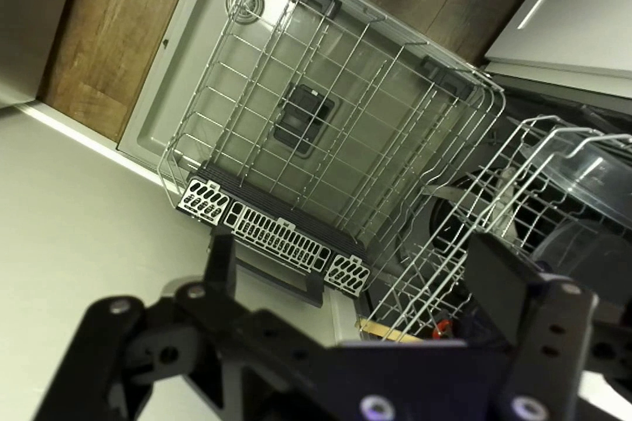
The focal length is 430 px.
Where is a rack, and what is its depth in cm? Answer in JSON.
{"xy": [340, 116], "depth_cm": 103.6}
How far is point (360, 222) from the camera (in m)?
1.133
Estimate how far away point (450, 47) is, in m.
1.099
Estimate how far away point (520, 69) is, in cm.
91.9
